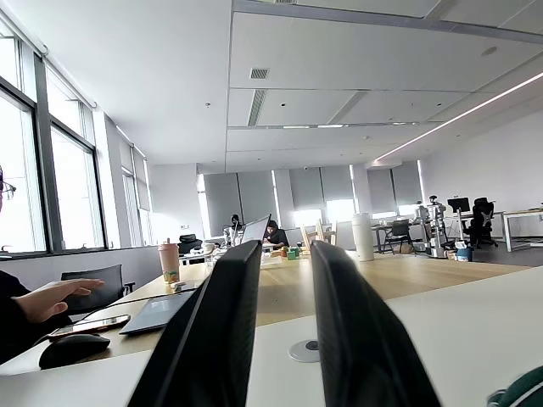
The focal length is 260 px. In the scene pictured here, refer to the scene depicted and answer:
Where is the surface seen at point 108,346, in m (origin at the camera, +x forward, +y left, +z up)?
(0.448, 0.296, -0.217)

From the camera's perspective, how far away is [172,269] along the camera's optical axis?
37.82 inches

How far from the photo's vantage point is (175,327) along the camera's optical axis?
0.198ft

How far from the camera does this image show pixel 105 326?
0.546 meters

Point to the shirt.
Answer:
[523,393]

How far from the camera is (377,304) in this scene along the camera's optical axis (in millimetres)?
62

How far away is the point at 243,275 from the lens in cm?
7.0

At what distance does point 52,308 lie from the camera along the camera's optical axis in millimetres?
546

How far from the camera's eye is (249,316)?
76mm

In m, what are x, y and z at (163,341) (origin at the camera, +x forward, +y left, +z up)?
(0.058, 0.026, -0.027)

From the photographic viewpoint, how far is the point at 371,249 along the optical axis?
1.010 m
